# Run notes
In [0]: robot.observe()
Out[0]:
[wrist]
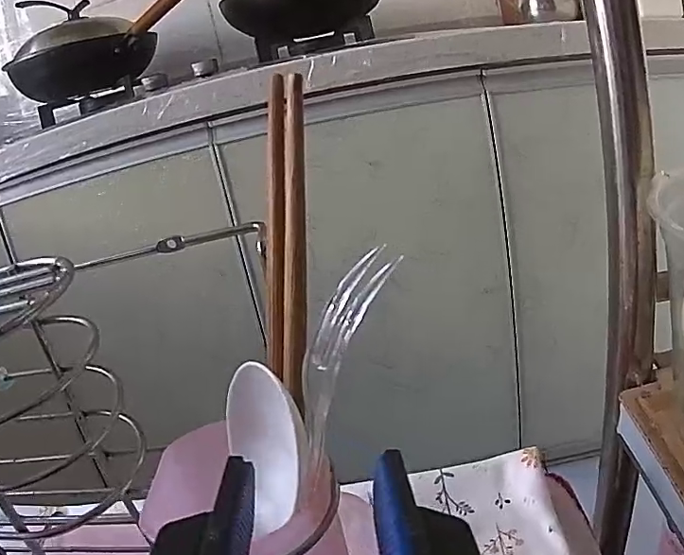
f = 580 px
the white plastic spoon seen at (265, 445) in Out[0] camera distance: 0.168 metres
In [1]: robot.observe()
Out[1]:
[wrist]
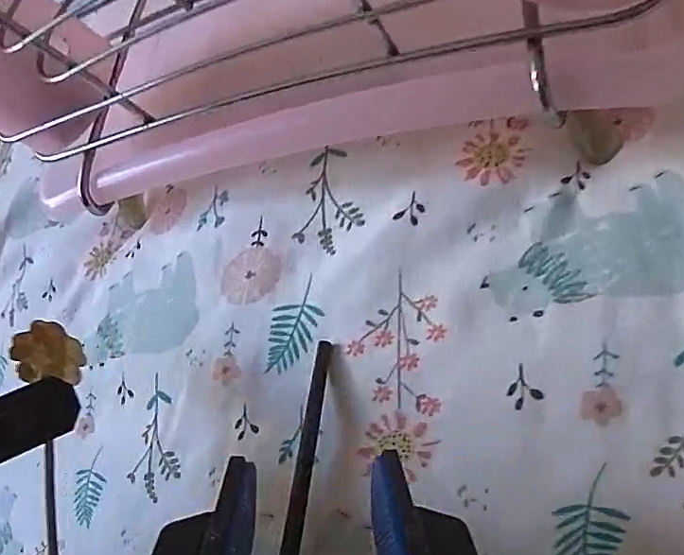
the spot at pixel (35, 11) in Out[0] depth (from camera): 1.262 metres
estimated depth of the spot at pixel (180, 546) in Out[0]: 0.087 metres
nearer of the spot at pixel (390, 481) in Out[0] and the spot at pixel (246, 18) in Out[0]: the spot at pixel (390, 481) in Out[0]
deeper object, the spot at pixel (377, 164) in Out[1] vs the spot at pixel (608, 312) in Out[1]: the spot at pixel (377, 164) in Out[1]
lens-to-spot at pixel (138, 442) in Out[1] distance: 0.202 metres
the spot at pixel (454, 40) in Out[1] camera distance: 0.151 metres
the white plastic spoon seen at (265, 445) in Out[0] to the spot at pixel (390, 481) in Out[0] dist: 0.067 metres
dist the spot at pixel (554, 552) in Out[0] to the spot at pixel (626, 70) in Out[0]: 0.303 metres
